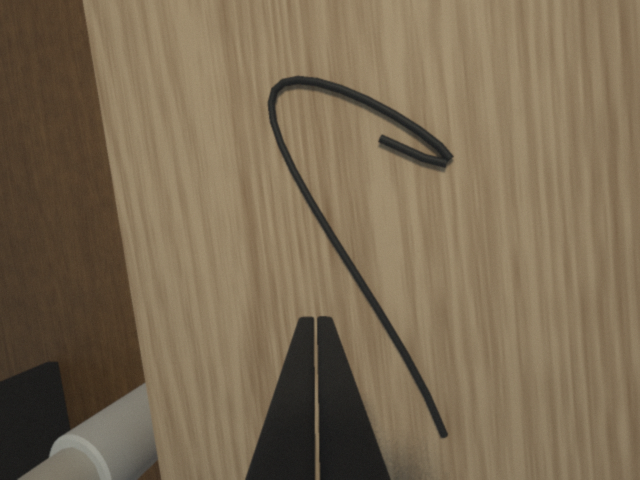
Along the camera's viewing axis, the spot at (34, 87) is 1343 mm out.
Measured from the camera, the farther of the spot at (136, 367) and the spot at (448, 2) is the spot at (136, 367).
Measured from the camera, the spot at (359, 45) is 237 mm away.
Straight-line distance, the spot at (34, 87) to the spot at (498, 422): 1853 mm.
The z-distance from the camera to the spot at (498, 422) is 235 mm.
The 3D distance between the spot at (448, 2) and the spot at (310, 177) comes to 147 mm.
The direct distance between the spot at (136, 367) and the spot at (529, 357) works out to 1481 mm.
